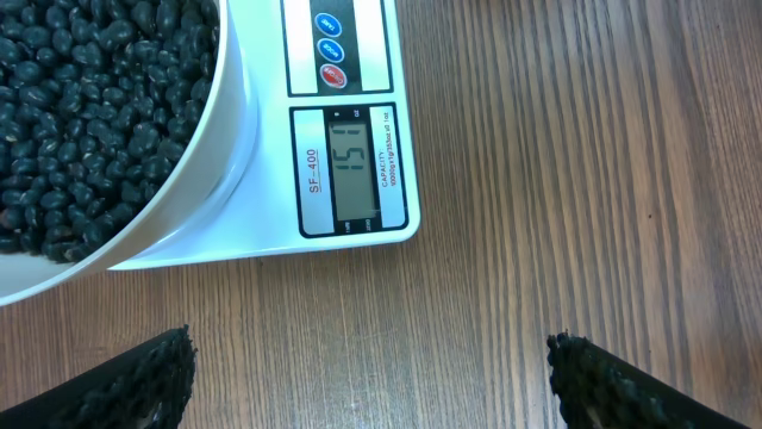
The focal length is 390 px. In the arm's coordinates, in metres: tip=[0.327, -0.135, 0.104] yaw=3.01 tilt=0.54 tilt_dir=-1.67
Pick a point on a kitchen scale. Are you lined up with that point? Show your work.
Kitchen scale: pixel (316, 192)
Spot straight below the gripper: (384, 294)
Offset right in the image ~ -0.034 m
Offset up in the image ~ 0.053 m
Image right, in the arm's axes = (cos(yaw), sin(yaw)) = (cos(3.01), sin(3.01)) = (-0.991, 0.131)
Image up, in the arm's axes = (-sin(yaw), cos(yaw)) = (-0.131, -0.991)
Move = offset right * image right + offset up * image up = -0.034 * (-0.991, 0.131) + 0.053 * (-0.131, -0.991) = (0.027, -0.057) m
New position = tip + move = (0.327, -0.135) + (0.027, -0.057) = (0.354, -0.192) m
Length of the move = sqrt(0.027**2 + (-0.057)**2) = 0.063 m
Lined up (within 0.02 m)? 0.063 >= 0.02, so no
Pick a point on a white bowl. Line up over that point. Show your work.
White bowl: pixel (162, 213)
Spot straight below the gripper: (384, 294)
Offset right in the image ~ -0.068 m
Offset up in the image ~ 0.035 m
Image right, in the arm's axes = (cos(yaw), sin(yaw)) = (cos(3.01), sin(3.01)) = (-0.991, 0.131)
Image up, in the arm's axes = (-sin(yaw), cos(yaw)) = (-0.131, -0.991)
Move = offset right * image right + offset up * image up = -0.068 * (-0.991, 0.131) + 0.035 * (-0.131, -0.991) = (0.063, -0.044) m
New position = tip + move = (0.327, -0.135) + (0.063, -0.044) = (0.390, -0.179) m
Length of the move = sqrt(0.063**2 + (-0.044)**2) = 0.077 m
Lined up before moving (within 0.02 m)? 0.077 >= 0.02, so no
